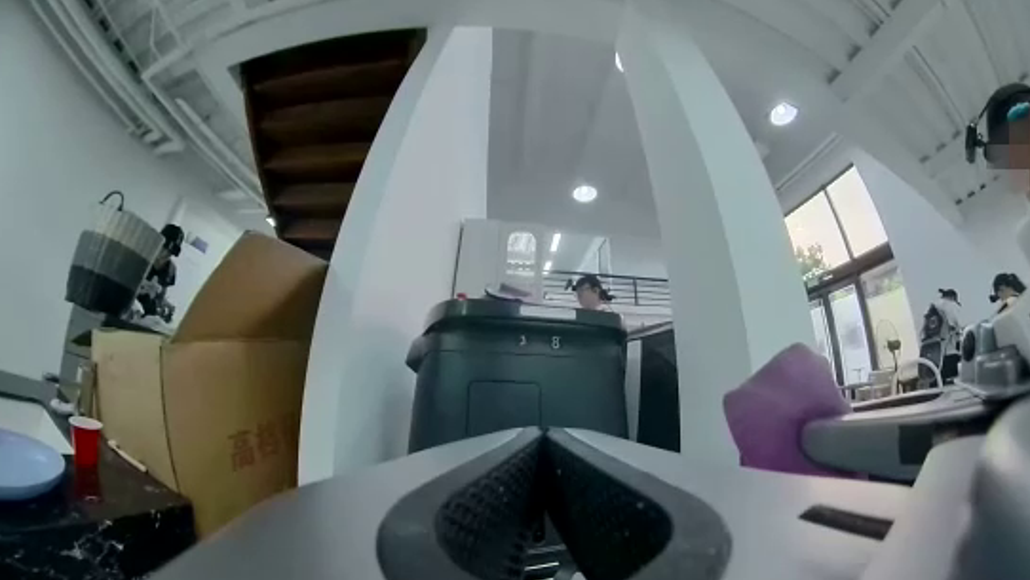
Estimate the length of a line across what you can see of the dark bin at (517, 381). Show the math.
Physical size ≈ 51.2 cm
Opposite edges: (417, 375), (624, 370)
Size in the image = sqrt((624 - 417)^2 + (375 - 370)^2) = 207 px
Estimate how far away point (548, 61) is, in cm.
234.1
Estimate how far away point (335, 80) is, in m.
1.251
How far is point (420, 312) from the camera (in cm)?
109.9
